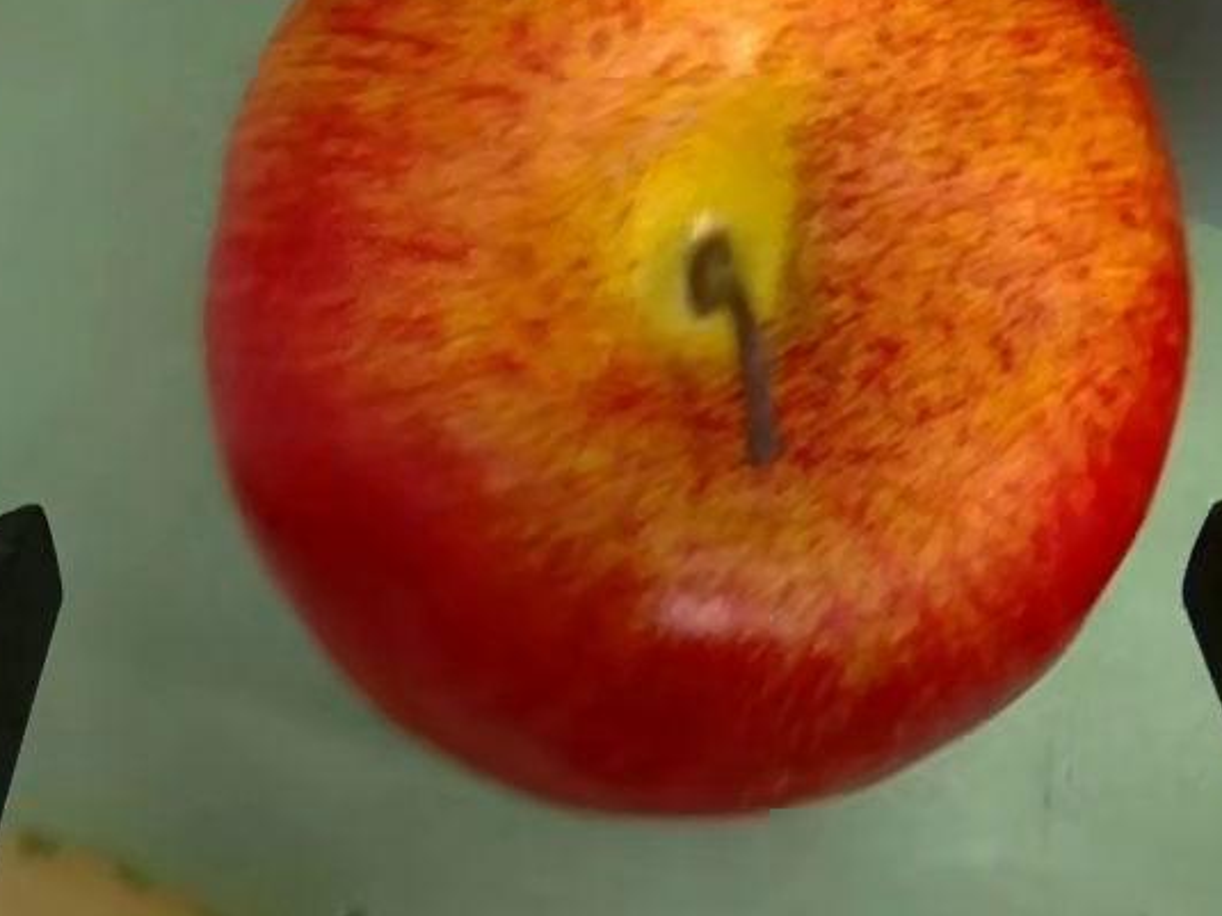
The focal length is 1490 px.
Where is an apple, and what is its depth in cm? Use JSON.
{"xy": [695, 295], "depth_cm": 10.0}
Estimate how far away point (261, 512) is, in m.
0.111
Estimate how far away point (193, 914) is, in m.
0.162
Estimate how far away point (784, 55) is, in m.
0.101
